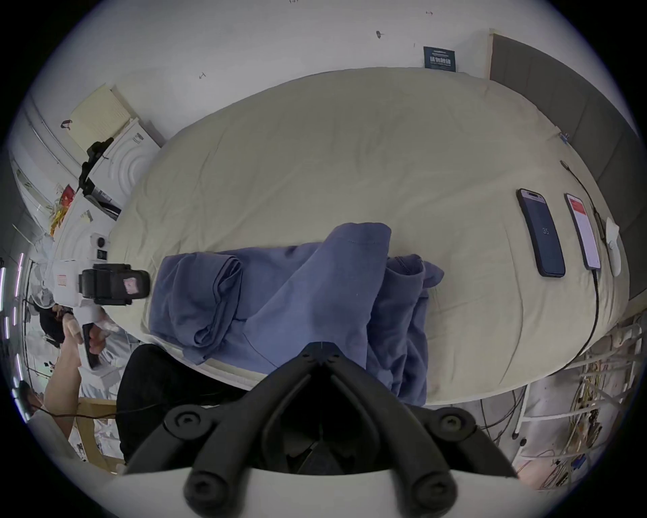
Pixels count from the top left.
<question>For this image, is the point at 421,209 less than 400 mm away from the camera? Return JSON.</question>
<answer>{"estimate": true}</answer>
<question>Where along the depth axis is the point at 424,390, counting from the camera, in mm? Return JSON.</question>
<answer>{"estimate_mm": 135}</answer>
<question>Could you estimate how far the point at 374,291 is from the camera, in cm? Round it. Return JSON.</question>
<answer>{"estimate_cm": 12}</answer>
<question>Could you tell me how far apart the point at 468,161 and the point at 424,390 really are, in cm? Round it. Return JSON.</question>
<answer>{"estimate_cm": 34}</answer>
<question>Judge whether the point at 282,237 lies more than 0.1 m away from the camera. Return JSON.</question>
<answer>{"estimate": true}</answer>
